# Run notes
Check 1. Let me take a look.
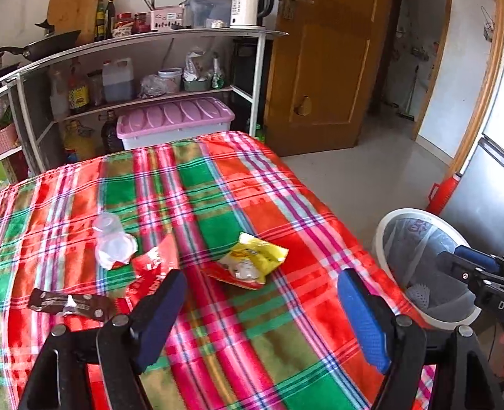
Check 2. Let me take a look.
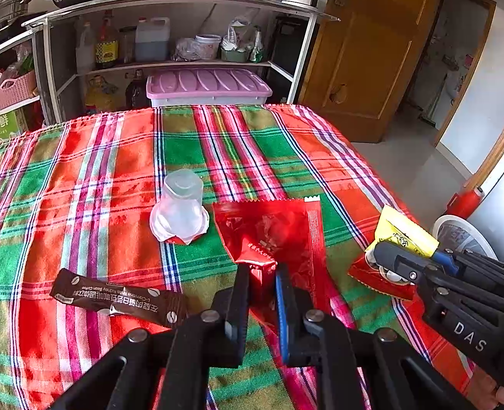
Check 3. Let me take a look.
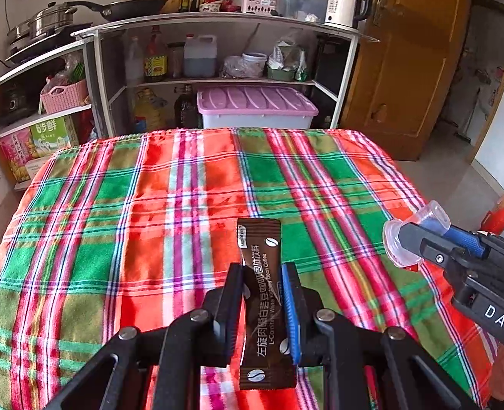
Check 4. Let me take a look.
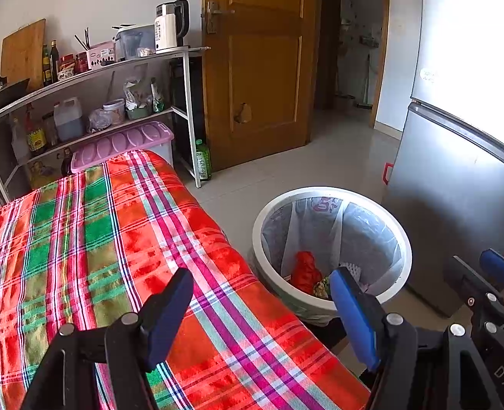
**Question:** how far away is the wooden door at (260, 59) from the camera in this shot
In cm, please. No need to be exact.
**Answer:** 115 centimeters

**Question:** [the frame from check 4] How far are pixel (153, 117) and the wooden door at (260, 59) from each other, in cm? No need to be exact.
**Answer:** 67 centimeters

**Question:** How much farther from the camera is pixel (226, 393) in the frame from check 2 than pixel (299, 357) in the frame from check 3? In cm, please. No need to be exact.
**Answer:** 4 centimeters

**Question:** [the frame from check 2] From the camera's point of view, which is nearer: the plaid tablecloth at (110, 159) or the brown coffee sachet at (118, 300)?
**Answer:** The brown coffee sachet

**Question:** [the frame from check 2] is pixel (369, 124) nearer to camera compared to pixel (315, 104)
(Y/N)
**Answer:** N

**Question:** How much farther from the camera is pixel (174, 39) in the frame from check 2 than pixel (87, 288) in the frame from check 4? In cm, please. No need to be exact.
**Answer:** 73 centimeters

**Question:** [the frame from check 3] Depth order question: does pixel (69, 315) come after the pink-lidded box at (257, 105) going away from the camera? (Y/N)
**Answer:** N

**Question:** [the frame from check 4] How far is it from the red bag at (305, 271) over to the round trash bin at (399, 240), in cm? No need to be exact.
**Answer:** 17 centimeters

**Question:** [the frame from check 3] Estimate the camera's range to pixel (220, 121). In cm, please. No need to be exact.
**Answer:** 92 centimeters

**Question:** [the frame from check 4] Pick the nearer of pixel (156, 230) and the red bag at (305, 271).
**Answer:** Pixel (156, 230)

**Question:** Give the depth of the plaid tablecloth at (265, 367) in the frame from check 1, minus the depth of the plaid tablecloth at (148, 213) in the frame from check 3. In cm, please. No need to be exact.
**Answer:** -8 centimeters

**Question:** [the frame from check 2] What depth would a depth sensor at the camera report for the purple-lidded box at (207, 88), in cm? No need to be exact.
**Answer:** 87 centimeters

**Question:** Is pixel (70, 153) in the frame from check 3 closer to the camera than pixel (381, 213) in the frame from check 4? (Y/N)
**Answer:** Y

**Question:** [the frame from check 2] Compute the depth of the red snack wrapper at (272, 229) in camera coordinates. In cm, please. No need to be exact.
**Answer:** 12 centimeters

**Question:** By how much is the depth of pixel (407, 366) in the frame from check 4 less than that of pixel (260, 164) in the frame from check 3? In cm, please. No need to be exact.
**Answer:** 25 centimeters

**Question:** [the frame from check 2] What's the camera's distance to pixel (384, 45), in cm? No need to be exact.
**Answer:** 93 centimeters

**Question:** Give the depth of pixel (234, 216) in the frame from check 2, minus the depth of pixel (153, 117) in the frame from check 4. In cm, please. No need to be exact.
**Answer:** -103 centimeters

